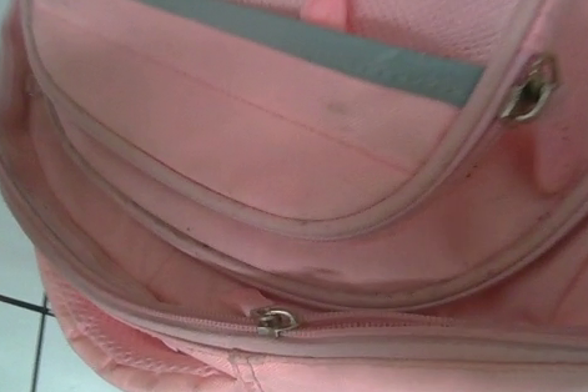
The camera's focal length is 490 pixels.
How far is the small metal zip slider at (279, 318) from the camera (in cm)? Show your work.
Physical span ~ 1.1 cm
Edges: (258, 326), (293, 313)
Apparent span = sqrt((293 - 258)**2 + (326 - 313)**2) = 37 px
Depth = focal length * physical span / apparent span = 490 * 1.1 / 37 = 14.6 cm
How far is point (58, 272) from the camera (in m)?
0.202
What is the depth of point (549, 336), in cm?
12.2
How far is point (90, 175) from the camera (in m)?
0.221
